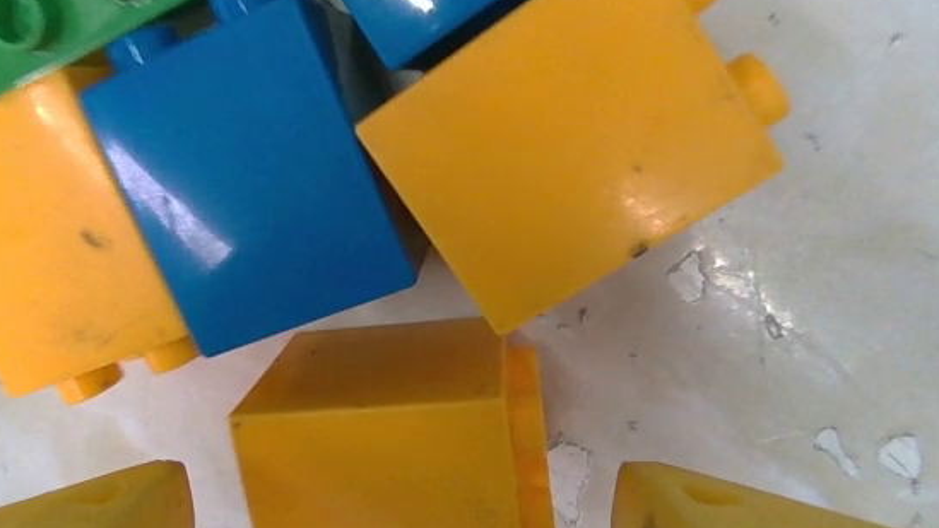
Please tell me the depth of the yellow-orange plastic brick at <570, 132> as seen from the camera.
It's roughly 7.7 centimetres from the lens.
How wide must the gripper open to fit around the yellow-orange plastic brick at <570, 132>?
Somewhere near 3.8 centimetres.
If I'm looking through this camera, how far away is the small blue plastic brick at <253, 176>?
8.2 centimetres, roughly.
